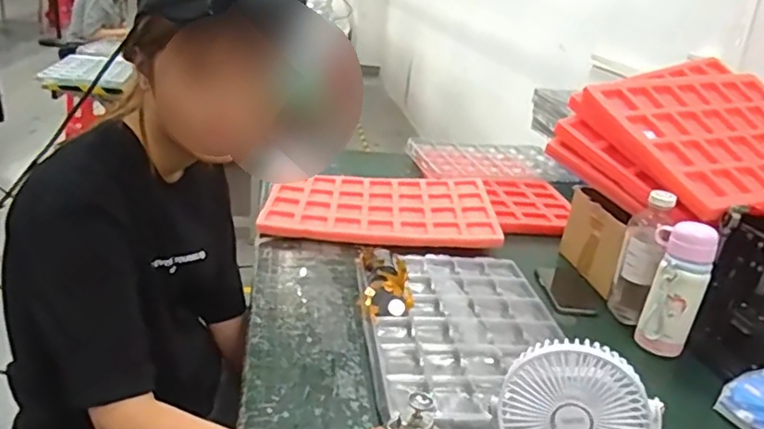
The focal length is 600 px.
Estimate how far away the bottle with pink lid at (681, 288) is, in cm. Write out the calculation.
Opposite edges: (691, 221), (661, 356)
True size ≈ 22.1 cm
Apparent size = √((691 - 661)² + (356 - 221)²) = 138 px
Distance = focal length × true size / apparent size = 600 × 22.1 / 138 = 96.1 cm
